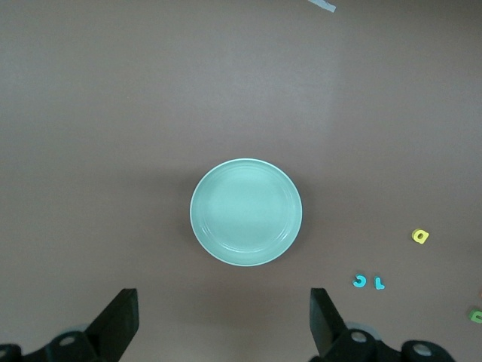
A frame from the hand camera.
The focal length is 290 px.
> State whether the green plate at pixel column 245, row 212 appears left or right of the gripper.
right
> Compute the distance along the gripper's forward axis from the finger tips to the green plate at pixel column 245, row 212. (in centimetres) Just the number.
37.1
